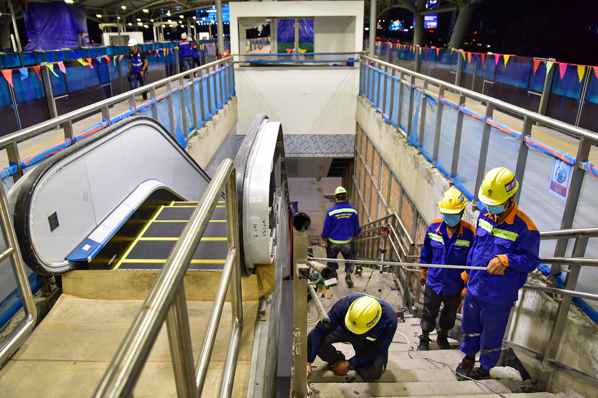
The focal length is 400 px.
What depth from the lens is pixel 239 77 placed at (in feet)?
43.2

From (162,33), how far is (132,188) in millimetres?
37964

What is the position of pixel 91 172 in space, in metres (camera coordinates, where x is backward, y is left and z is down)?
(-3.03, 1.58, -0.20)

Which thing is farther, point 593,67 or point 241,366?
point 593,67

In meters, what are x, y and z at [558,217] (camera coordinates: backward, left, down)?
(-3.21, -2.04, 0.15)

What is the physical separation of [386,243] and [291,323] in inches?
177

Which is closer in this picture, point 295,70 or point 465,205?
point 465,205

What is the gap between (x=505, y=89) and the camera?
366 inches

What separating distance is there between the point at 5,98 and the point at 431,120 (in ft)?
20.6

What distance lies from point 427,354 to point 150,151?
3629 millimetres

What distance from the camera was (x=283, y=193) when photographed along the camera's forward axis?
6.14m

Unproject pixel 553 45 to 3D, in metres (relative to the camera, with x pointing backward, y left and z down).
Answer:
(-21.39, -13.25, -8.00)

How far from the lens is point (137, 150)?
3928 mm

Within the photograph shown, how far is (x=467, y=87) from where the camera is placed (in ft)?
37.0

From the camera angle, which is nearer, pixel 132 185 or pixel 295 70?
pixel 132 185

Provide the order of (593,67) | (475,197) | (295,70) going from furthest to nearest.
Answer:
1. (295,70)
2. (593,67)
3. (475,197)

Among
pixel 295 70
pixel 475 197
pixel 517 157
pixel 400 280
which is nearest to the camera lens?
pixel 517 157

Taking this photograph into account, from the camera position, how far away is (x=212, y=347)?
4.68 ft

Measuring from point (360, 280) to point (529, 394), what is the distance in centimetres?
551

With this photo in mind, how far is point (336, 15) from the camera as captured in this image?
1333 centimetres

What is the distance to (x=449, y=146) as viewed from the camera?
5.31 metres

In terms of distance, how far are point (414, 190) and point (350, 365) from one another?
3455mm

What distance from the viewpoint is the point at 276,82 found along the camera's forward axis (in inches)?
526
